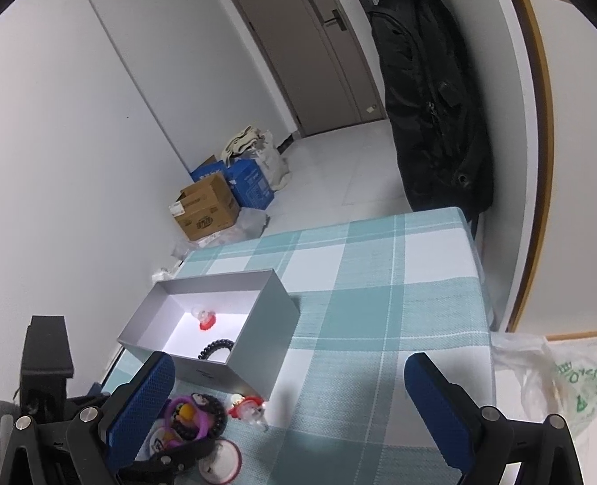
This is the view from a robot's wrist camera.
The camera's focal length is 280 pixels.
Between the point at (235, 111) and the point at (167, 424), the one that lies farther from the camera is the point at (235, 111).
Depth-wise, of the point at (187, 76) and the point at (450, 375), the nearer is the point at (450, 375).
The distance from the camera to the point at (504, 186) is 319mm.
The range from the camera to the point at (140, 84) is 1108mm.
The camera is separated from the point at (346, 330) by 229mm.
